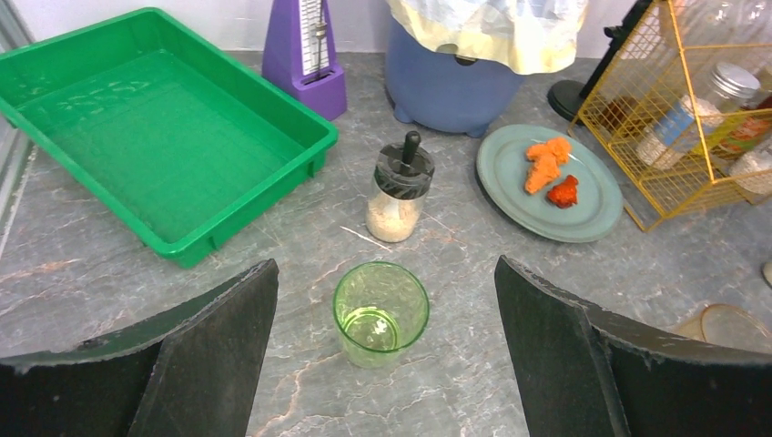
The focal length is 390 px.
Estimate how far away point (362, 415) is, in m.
0.364
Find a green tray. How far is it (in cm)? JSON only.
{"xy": [188, 143], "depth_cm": 51.0}
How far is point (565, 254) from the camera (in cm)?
51.5
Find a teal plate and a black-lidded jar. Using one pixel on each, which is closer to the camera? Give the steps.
Teal plate: pixel (580, 223), depth ≈ 53.6 cm
Black-lidded jar: pixel (403, 173), depth ≈ 39.9 cm
Depths: 39.9 < 53.6
Closer: black-lidded jar
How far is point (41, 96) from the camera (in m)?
0.511
